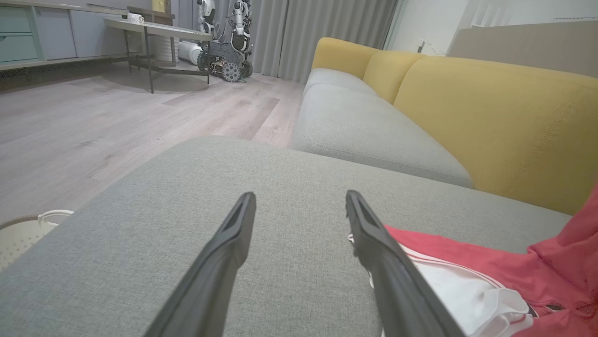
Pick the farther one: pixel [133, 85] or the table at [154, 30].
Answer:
pixel [133, 85]
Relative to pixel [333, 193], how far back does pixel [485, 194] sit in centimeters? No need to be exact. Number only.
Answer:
14
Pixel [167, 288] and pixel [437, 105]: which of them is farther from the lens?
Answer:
pixel [437, 105]
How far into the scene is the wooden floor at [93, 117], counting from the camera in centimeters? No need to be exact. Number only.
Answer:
121
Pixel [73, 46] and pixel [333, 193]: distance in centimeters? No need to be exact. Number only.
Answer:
226
